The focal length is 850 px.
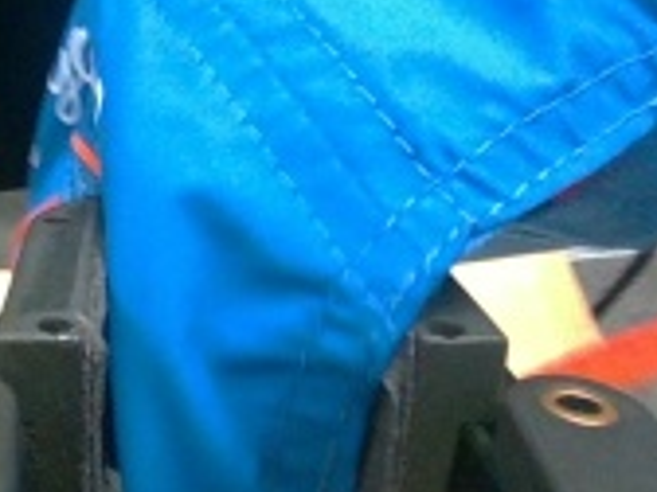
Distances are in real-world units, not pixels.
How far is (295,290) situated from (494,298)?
1.352 feet

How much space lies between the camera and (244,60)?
8.6 centimetres

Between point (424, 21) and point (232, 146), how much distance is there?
0.022 metres

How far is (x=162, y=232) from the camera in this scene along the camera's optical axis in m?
0.085

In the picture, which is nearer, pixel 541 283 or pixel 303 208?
pixel 303 208

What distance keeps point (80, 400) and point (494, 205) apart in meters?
0.043

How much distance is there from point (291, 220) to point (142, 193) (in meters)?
0.016

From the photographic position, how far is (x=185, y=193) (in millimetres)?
85

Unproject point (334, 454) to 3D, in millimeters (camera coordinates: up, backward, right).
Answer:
(-22, -90, 0)

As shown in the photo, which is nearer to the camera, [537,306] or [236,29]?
[236,29]

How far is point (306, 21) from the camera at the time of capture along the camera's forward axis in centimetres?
8.5

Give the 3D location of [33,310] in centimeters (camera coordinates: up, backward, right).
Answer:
(-0.6, -8.0, -2.9)

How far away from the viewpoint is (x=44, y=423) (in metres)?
0.078

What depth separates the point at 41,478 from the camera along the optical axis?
0.080 metres

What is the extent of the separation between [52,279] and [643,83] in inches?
2.36

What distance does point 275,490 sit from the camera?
0.297ft

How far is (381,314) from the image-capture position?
8.3cm

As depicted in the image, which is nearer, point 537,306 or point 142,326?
point 142,326

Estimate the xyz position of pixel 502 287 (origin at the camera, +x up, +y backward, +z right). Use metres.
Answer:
(-0.022, -0.492, 0.090)

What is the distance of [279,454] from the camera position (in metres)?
0.089
